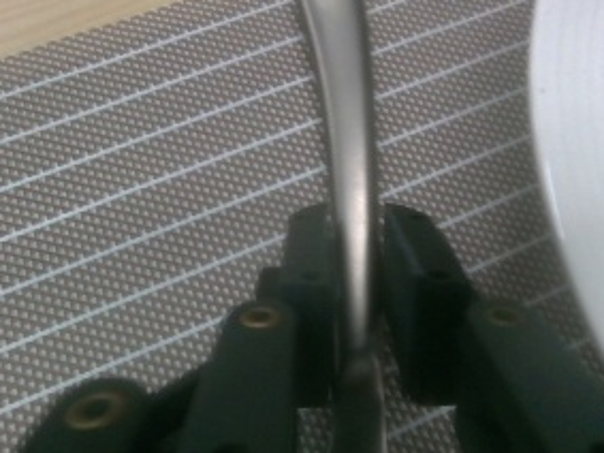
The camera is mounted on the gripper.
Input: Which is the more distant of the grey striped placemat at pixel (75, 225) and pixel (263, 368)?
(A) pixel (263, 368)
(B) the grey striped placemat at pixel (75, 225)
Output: (B)
